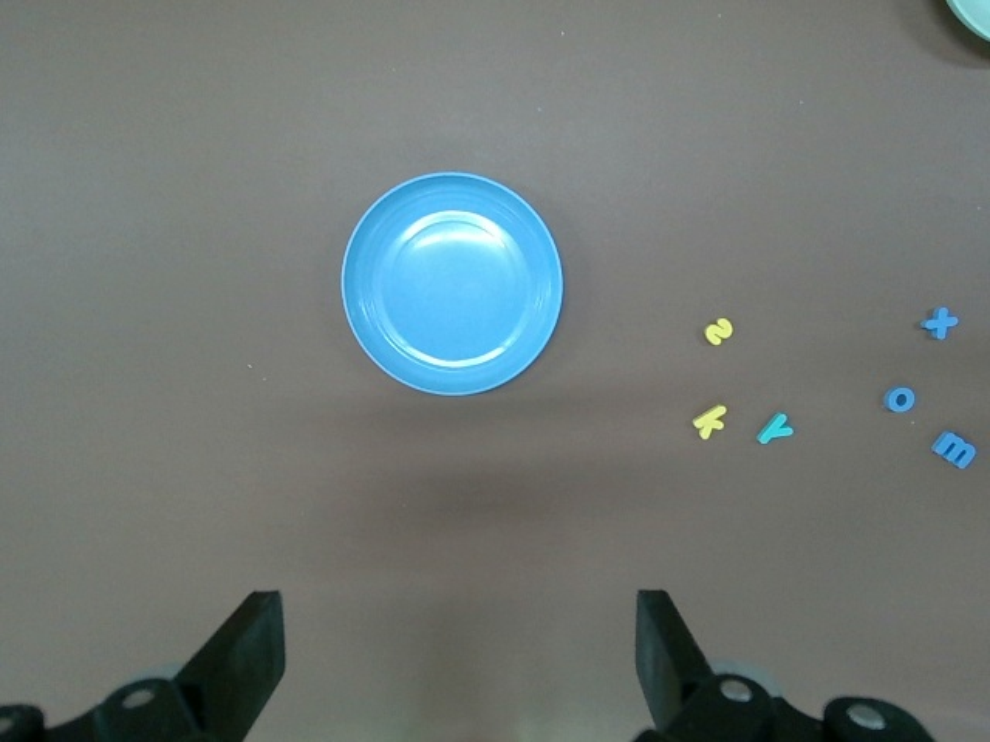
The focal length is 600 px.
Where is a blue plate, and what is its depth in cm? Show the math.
Location: (452, 279)
Opposite edges: (452, 173), (452, 394)
Apparent span = 394 - 173 = 221 px
Physical span ≈ 19.8 cm
Depth = focal length · physical span / apparent span = 600 · 19.8 / 221 = 53.8 cm
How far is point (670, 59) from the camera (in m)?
0.52
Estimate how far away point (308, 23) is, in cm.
51.7
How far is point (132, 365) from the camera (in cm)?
57.7
